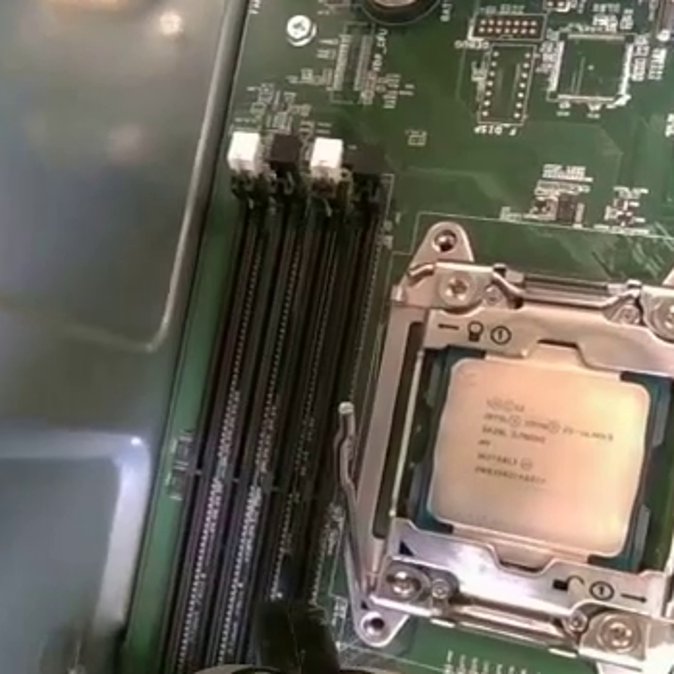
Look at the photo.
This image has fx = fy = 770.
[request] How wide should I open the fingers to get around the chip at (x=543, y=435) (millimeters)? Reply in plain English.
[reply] The chip at (x=543, y=435) has a width of 44 mm.
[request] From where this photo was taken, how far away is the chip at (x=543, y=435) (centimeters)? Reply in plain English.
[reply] The depth of the chip at (x=543, y=435) is 16.7 cm.
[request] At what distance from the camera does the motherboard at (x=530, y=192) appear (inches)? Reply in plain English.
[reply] In camera coordinates, the motherboard at (x=530, y=192) has a depth of 7.0 in.
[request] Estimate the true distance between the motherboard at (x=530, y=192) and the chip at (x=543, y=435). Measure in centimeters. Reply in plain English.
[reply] Going straight from the motherboard at (x=530, y=192) to the chip at (x=543, y=435) covers 5.8 cm.
